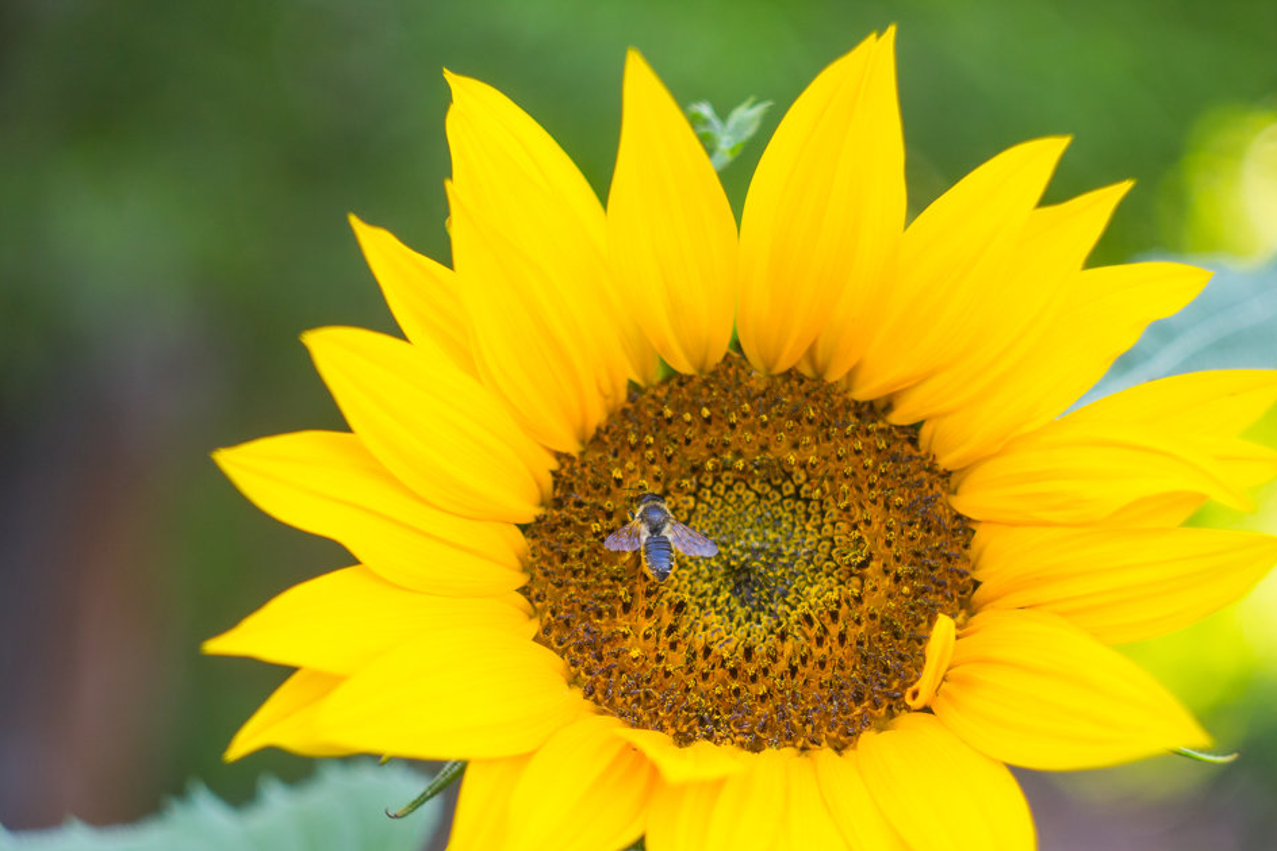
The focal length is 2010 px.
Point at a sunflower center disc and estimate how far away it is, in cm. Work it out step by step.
Location: (771, 575)
Edges: (530, 575), (966, 552)
Size in the image = sqrt((966 - 530)**2 + (575 - 552)**2) = 437 px
Actual size ~ 6.1 cm
Distance = focal length * actual size / size in the image = 2010 * 6.1 / 437 = 28.1 cm
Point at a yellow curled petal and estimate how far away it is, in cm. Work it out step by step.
Location: (823, 206)
Edges: (767, 368), (890, 27)
Size in the image = sqrt((890 - 767)**2 + (368 - 27)**2) = 363 px
Actual size ~ 4.5 cm
Distance = focal length * actual size / size in the image = 2010 * 4.5 / 363 = 24.9 cm
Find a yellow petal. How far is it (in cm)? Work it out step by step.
Location: (537, 269)
Edges: (475, 81), (582, 441)
Size in the image = sqrt((582 - 475)**2 + (441 - 81)**2) = 376 px
Actual size ~ 4.6 cm
Distance = focal length * actual size / size in the image = 2010 * 4.6 / 376 = 24.6 cm
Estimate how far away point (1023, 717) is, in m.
0.234
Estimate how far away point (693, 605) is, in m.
0.293
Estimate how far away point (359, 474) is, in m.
0.248
